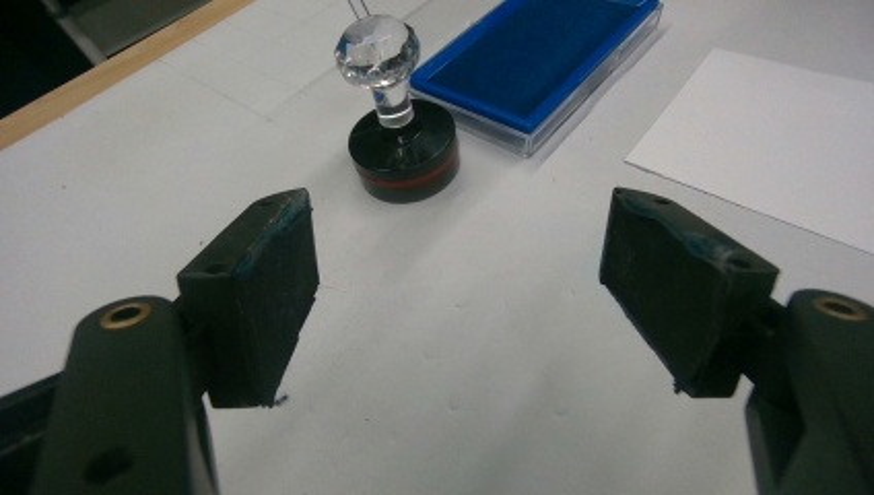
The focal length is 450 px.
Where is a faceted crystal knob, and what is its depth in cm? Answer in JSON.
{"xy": [378, 46], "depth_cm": 17.4}
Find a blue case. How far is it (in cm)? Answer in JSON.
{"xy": [508, 77], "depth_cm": 24.1}
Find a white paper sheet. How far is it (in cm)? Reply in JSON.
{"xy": [759, 137], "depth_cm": 20.8}
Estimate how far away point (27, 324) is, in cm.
20.8
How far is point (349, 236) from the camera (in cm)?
21.1
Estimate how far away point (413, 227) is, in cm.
20.8
